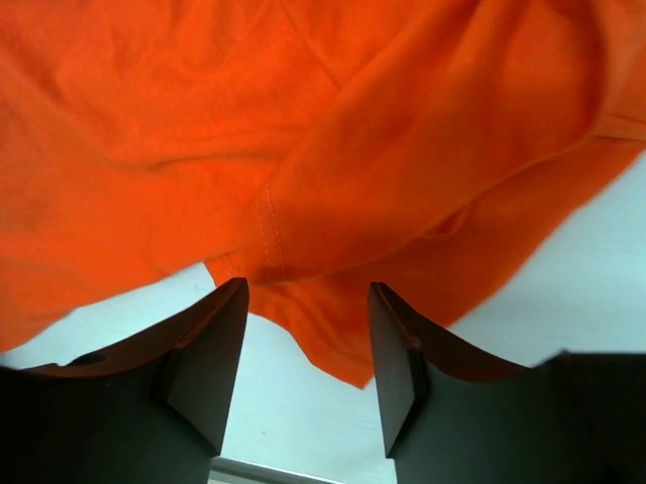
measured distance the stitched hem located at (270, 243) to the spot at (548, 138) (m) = 0.124
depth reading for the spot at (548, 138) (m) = 0.148
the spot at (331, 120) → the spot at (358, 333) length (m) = 0.107
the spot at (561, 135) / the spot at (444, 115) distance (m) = 0.044
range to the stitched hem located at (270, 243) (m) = 0.188
